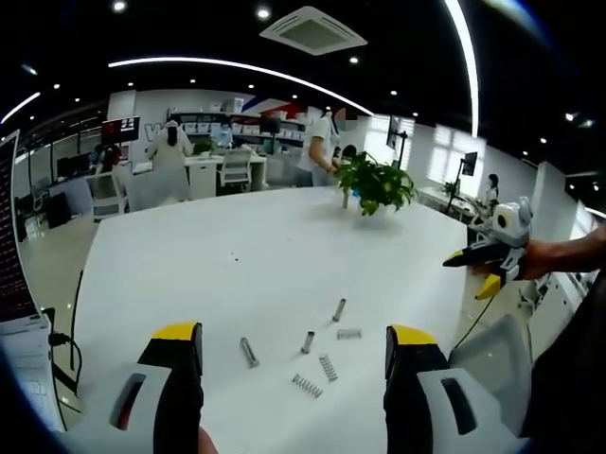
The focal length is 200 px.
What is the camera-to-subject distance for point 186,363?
0.062 meters

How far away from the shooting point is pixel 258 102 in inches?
201.55

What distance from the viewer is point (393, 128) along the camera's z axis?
70.98 inches

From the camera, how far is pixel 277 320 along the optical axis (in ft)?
1.241

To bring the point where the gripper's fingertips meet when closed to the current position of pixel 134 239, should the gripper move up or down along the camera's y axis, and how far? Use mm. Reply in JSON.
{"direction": "up", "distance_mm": 46}

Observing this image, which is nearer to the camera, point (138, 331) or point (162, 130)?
point (138, 331)

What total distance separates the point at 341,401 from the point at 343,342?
0.125 meters

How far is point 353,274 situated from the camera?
1.811 ft

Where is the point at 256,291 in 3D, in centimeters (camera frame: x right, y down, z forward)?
(-9.7, 12.9, 44.4)

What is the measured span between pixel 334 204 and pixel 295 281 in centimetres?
76.8

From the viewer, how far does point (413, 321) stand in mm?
396

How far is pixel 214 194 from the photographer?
2.796 meters

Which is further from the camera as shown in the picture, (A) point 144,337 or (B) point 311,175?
(B) point 311,175

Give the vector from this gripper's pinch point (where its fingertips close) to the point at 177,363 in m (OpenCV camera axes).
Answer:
(-0.054, -0.005, -0.056)

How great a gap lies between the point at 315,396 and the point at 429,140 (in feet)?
20.763

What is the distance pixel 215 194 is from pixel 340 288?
285.3 centimetres

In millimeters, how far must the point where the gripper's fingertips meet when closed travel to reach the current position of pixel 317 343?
264

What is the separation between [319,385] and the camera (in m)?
0.256

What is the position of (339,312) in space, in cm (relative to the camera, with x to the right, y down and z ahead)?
(8.4, 15.7, 38.2)

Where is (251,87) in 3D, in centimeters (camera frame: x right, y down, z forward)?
(-142.6, -454.4, 475.2)

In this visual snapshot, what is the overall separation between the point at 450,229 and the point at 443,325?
1103mm

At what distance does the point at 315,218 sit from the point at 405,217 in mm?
694

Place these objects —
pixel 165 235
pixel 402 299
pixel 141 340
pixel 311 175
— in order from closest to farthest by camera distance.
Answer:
pixel 141 340, pixel 402 299, pixel 165 235, pixel 311 175

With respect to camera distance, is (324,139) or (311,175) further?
(311,175)

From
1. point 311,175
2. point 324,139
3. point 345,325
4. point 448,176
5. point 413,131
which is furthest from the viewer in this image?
point 413,131

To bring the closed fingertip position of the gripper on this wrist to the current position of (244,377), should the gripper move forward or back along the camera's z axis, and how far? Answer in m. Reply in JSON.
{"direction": "forward", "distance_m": 0.137}

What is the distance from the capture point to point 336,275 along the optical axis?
542mm
